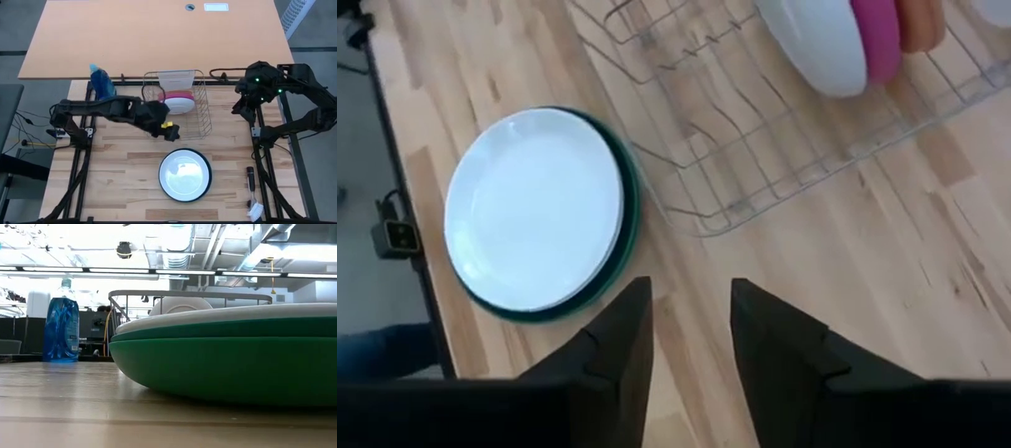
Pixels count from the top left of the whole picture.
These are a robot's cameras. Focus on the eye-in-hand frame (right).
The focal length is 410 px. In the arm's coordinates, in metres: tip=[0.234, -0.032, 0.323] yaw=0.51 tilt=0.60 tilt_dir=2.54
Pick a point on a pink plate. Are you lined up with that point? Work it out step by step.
Pink plate: pixel (882, 36)
Where the gripper would land if it went straight down: (759, 298)
Error right in the picture ≈ 0.101 m
Error up in the picture ≈ 0.186 m
Picture right, in the arm's axes = (cos(yaw), sin(yaw)) = (cos(0.51), sin(0.51)) = (0.873, 0.488)
Picture up, in the arm's axes = (-sin(yaw), cos(yaw)) = (-0.488, 0.873)
Move = error right · picture right + error up · picture up = 0.101 · (0.873, 0.488) + 0.186 · (-0.488, 0.873) = (-0.003, 0.212) m
New position = tip + move = (0.234, -0.032) + (-0.003, 0.212) = (0.231, 0.180) m
Distance to move = √((-0.003)² + 0.212²) = 0.212 m
Lined up (within 0.02 m)? 0.212 ≥ 0.02, so no
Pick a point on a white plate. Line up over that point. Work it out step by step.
White plate: pixel (820, 37)
Where the gripper would land if it went straight down: (759, 298)
Error right in the picture ≈ 0.059 m
Error up in the picture ≈ 0.194 m
Picture right, in the arm's axes = (cos(yaw), sin(yaw)) = (cos(0.51), sin(0.51)) = (0.873, 0.488)
Picture up, in the arm's axes = (-sin(yaw), cos(yaw)) = (-0.488, 0.873)
Move = error right · picture right + error up · picture up = 0.059 · (0.873, 0.488) + 0.194 · (-0.488, 0.873) = (-0.043, 0.198) m
New position = tip + move = (0.234, -0.032) + (-0.043, 0.198) = (0.191, 0.166) m
Distance to move = √((-0.043)² + 0.198²) = 0.203 m
Lined up before moving (within 0.02 m)? 0.203 ≥ 0.02, so no
